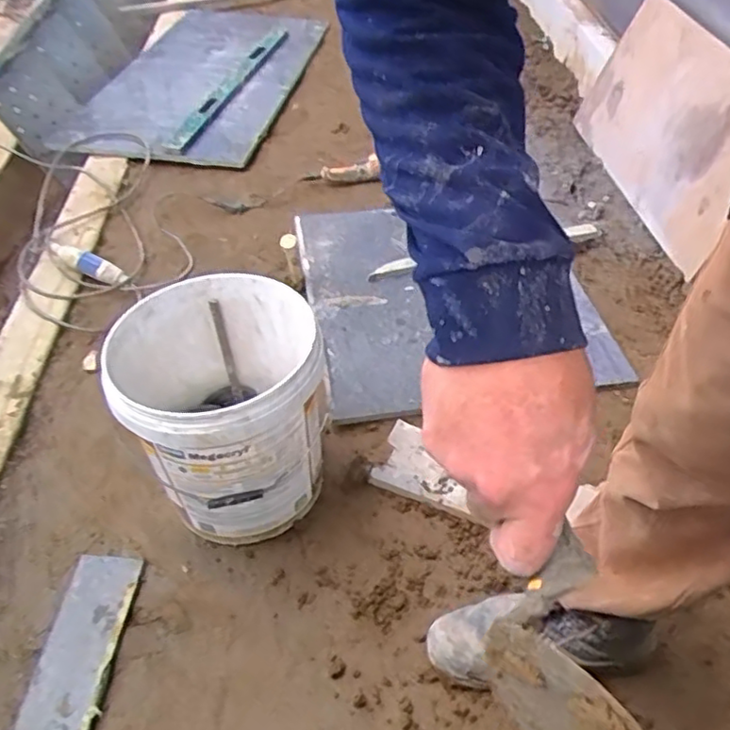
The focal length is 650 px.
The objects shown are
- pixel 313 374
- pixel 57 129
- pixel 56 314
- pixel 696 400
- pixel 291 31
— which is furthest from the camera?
pixel 291 31

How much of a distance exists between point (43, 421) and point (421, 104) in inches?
43.91

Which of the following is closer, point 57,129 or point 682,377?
point 682,377

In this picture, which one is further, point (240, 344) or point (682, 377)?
point (240, 344)

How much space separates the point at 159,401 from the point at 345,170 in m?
0.910

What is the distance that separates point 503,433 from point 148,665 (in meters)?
0.806

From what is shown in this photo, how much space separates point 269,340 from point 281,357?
0.109 feet

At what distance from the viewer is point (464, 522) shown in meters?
1.022

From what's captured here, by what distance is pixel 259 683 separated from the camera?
89.0 cm

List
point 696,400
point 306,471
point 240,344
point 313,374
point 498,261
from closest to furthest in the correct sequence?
point 498,261
point 696,400
point 313,374
point 306,471
point 240,344

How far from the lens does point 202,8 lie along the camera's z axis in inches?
94.21

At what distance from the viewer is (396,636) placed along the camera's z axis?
3.005 feet

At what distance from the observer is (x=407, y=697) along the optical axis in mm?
858

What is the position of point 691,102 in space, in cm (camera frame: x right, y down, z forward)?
(73.8, -59.3, 147.6)

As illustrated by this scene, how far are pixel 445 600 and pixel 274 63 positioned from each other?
70.63 inches

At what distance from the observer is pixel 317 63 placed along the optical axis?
2.141 meters

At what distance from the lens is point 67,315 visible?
1.409 m

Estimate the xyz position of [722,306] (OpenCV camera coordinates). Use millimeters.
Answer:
(296, -48, 540)

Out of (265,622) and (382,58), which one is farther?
(265,622)

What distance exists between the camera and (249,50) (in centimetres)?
210.8

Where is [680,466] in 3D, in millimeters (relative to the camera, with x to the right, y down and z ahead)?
(315, 101, 653)

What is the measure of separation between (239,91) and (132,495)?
1.328 metres

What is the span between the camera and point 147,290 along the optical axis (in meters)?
1.451
